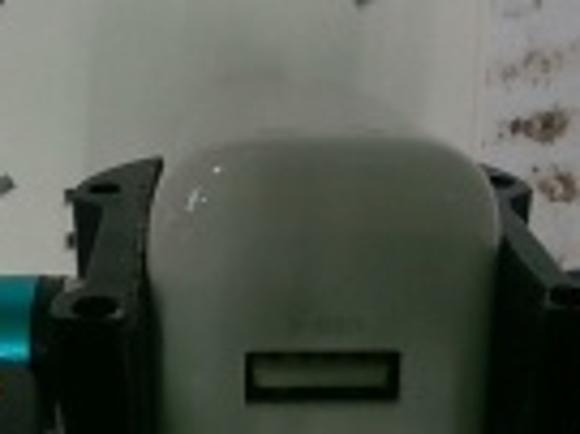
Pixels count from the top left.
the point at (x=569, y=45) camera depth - 167 mm.
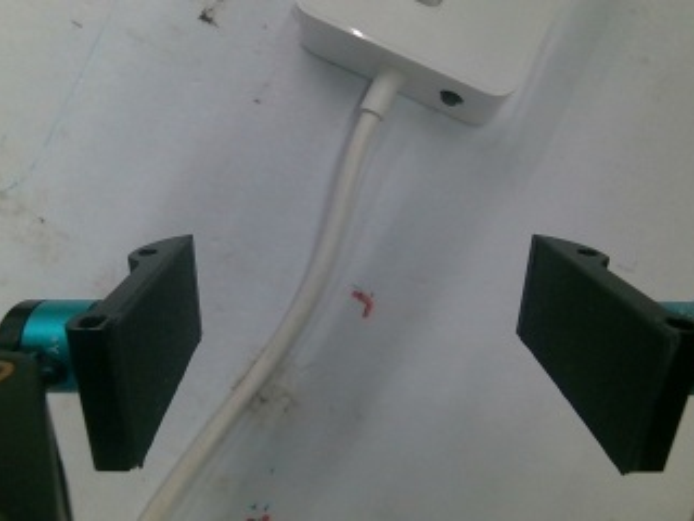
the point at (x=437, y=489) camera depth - 184 mm.
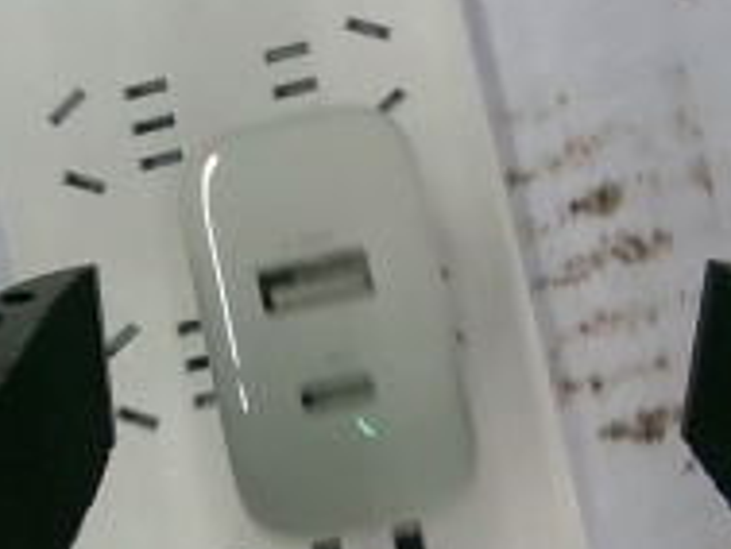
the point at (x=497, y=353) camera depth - 141 mm.
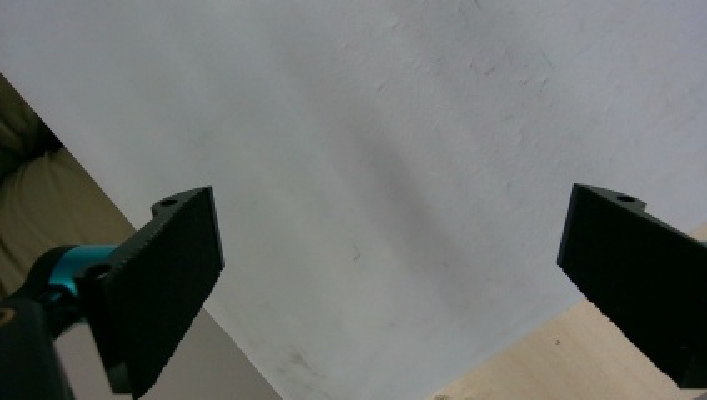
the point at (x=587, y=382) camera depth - 230 mm.
